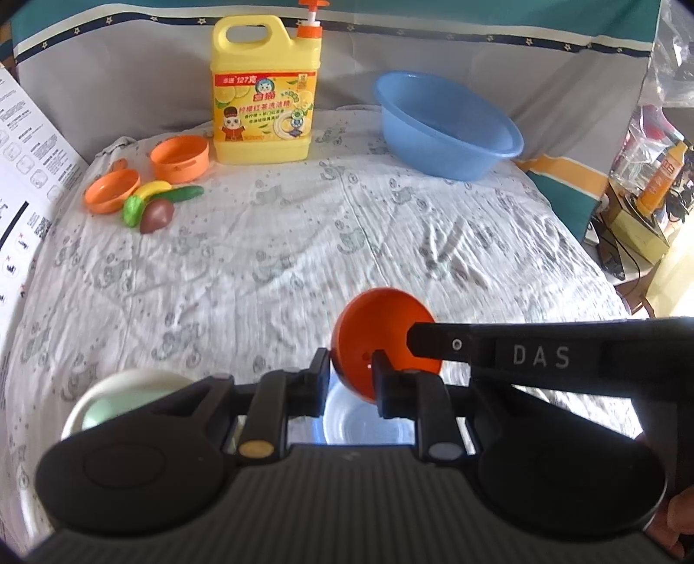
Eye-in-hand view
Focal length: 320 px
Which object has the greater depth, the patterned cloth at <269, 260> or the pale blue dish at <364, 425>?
The patterned cloth.
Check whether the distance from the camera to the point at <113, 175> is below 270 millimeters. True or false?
False.
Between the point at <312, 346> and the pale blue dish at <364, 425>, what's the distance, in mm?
85 millimeters.
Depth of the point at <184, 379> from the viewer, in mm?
227 millimeters.
